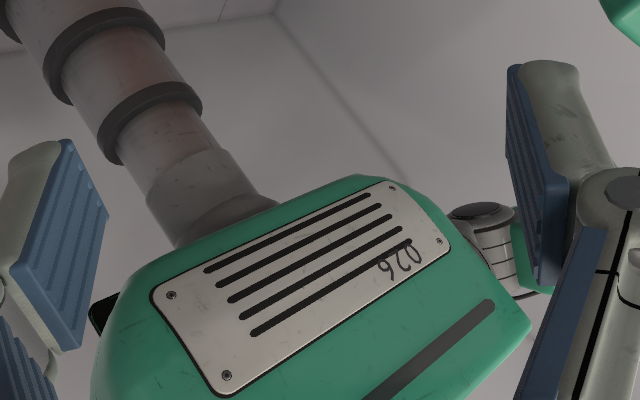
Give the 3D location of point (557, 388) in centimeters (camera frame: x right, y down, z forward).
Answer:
(2.5, 2.0, 6.4)

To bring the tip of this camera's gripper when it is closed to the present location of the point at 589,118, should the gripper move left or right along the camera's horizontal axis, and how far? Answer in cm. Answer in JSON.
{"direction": "right", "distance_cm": 5.2}

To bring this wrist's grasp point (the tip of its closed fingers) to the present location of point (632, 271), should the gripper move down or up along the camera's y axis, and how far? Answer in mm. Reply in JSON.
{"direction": "down", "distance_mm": 17}

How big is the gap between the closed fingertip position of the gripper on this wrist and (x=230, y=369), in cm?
33.7

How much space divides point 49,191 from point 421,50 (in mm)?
1766

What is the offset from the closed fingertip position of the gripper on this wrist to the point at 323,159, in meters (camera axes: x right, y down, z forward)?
(0.017, -0.120, 1.752)

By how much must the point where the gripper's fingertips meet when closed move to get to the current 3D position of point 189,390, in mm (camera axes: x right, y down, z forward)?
(-85, 141, 290)

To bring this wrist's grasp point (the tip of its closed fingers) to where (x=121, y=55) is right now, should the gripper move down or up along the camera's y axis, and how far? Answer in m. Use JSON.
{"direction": "up", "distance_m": 0.144}

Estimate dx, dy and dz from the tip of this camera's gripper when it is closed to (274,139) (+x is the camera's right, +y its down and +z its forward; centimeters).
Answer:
(-13.4, -17.8, 170.7)

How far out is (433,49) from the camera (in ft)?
5.757

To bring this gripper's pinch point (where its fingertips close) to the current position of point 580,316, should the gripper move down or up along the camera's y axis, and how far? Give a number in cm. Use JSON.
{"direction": "down", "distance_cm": 2.2}

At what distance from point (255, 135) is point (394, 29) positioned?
53.6cm

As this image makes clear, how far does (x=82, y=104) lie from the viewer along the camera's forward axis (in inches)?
25.07

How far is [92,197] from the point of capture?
0.133 meters

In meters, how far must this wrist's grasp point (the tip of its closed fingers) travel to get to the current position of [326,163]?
1.752

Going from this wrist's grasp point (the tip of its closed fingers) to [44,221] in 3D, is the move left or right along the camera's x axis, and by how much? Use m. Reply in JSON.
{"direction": "left", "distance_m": 0.044}

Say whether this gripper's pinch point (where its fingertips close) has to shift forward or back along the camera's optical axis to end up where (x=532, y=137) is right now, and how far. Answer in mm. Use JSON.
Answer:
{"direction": "back", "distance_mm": 26}

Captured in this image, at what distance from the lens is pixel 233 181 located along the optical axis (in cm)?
60.4

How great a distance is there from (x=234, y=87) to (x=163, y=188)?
1.339m

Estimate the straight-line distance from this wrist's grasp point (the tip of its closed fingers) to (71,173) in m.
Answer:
0.046
